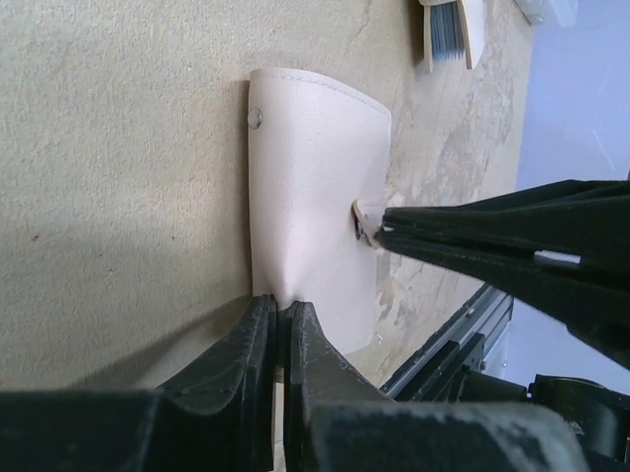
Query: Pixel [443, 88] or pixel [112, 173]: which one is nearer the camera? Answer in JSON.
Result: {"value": "pixel [112, 173]"}
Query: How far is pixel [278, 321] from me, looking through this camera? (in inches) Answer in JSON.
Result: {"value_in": 4.6}
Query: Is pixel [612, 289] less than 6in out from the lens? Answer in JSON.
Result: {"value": true}
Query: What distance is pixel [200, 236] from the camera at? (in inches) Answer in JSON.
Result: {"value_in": 5.6}
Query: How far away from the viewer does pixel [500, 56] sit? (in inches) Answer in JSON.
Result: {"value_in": 16.8}
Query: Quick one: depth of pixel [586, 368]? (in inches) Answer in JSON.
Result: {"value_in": 24.5}
